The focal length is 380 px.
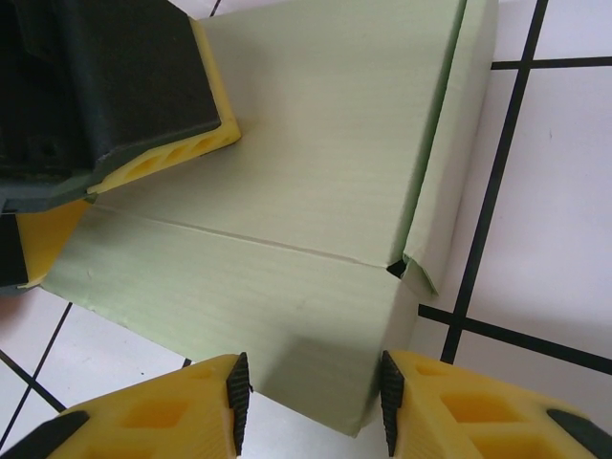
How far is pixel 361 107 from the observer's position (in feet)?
0.38

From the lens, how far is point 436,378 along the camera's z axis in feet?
0.24

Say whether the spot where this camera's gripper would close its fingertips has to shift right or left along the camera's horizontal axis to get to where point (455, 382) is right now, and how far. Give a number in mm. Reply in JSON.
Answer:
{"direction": "right", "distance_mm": 27}

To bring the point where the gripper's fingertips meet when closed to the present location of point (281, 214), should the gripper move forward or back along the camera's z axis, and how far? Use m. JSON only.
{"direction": "forward", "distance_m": 0.022}

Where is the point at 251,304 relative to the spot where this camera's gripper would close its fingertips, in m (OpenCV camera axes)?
(-0.018, -0.014, 0.017)

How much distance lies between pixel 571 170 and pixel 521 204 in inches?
0.72

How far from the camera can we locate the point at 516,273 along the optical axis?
4.64 inches

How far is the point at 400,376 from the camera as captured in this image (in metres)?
0.08

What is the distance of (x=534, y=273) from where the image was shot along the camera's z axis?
116 millimetres

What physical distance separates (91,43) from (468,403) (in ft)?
0.36

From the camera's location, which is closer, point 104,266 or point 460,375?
point 460,375

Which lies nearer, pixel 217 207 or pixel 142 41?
pixel 142 41

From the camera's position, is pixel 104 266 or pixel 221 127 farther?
pixel 104 266

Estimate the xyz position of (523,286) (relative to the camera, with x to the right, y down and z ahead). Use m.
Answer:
(0.067, 0.016, 0.116)

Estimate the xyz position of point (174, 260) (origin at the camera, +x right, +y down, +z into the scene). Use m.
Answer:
(-0.045, 0.009, 0.130)

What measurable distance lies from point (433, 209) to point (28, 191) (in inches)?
3.66

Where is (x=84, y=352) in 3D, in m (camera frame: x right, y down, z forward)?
(-0.115, 0.062, 0.194)

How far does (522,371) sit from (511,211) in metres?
0.05

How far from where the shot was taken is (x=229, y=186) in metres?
0.13

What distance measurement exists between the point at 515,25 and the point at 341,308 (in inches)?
5.37

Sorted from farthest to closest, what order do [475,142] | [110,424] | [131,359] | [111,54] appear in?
[131,359], [475,142], [111,54], [110,424]

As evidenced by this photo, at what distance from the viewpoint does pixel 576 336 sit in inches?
4.16

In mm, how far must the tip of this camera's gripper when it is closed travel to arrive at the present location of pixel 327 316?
14

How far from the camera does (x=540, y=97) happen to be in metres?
0.13

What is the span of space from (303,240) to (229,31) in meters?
0.11

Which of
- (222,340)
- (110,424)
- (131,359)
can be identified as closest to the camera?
(110,424)

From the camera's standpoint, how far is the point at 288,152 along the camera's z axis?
123 mm
